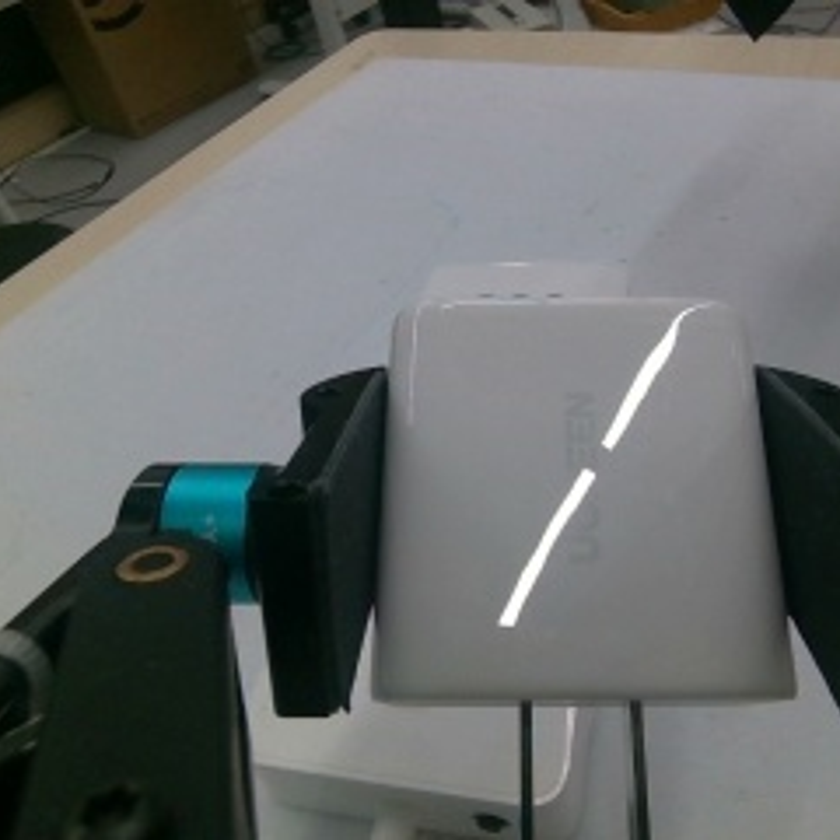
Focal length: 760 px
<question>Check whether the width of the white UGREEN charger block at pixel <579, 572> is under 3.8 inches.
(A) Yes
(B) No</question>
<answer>(A)</answer>
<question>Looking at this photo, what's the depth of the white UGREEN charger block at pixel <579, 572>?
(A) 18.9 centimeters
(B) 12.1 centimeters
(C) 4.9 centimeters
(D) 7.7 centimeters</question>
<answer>(D)</answer>
